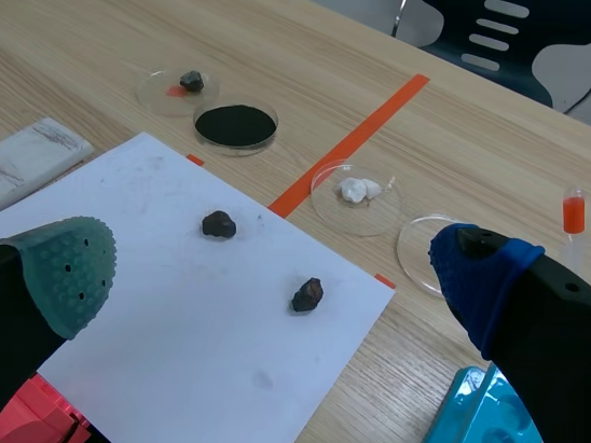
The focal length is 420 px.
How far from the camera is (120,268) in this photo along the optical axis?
0.34 metres

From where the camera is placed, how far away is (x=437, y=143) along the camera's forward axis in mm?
479

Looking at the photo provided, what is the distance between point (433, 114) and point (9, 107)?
1.536 ft

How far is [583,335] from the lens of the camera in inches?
2.71

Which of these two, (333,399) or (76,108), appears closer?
(333,399)

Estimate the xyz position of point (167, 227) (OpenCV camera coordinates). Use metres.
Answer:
(-0.109, 0.006, 0.367)

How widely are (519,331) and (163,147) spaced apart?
0.40m

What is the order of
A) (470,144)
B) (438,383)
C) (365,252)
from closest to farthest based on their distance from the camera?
(438,383) < (365,252) < (470,144)

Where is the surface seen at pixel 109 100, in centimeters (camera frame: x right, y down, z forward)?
(-20.1, -13.1, 46.5)

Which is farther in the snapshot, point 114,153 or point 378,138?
point 378,138

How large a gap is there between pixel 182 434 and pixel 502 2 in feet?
3.91

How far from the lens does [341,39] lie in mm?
604

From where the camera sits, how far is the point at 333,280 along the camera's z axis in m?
0.35

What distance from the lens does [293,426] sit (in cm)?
27.7

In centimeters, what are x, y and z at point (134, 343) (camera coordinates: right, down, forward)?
(-11.4, 8.7, 30.2)

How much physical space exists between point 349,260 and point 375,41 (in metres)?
0.39

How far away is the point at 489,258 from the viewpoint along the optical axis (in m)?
0.09

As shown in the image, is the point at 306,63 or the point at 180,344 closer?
the point at 180,344

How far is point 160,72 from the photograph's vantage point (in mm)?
507

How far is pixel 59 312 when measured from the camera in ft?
0.31

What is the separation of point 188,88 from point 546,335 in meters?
0.47

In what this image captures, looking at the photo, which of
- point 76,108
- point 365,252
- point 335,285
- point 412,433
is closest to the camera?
point 412,433

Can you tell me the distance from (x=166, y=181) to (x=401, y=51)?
1.304ft
